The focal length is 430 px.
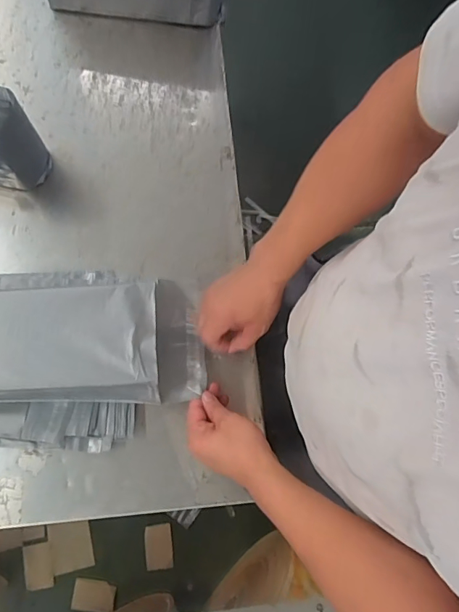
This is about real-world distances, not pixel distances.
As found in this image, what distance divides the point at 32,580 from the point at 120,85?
4.427ft

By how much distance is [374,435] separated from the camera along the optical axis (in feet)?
1.012

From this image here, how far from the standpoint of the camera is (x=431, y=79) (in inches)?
12.55

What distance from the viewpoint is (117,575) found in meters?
1.275

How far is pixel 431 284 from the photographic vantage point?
0.846 feet

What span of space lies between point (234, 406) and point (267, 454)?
15.4 centimetres

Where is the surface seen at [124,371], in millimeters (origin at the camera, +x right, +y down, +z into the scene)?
(-133, 82, 520)

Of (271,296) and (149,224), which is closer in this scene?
(271,296)

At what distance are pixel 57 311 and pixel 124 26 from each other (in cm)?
56.8

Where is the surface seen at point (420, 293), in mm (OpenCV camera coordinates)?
(115, -6, 267)

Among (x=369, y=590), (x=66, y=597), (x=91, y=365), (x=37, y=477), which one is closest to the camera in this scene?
(x=369, y=590)

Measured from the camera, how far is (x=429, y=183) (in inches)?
10.77

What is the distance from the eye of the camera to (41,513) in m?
0.575

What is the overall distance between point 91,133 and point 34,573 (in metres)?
1.259

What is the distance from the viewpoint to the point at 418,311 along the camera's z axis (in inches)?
10.58

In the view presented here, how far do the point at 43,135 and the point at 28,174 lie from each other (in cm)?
10.1

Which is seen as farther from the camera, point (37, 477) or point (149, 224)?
point (149, 224)

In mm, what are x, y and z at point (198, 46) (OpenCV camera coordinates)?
(-61, -462, 782)

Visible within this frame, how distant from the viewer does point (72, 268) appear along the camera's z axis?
26.04 inches

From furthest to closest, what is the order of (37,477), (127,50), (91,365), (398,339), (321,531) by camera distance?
(127,50), (37,477), (91,365), (321,531), (398,339)

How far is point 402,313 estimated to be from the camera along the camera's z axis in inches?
11.13

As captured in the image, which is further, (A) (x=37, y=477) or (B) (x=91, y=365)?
(A) (x=37, y=477)

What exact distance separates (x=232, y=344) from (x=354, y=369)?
265 millimetres
